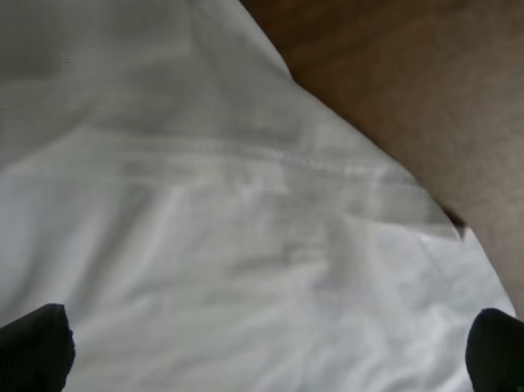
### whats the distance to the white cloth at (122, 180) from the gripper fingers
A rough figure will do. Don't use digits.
four inches

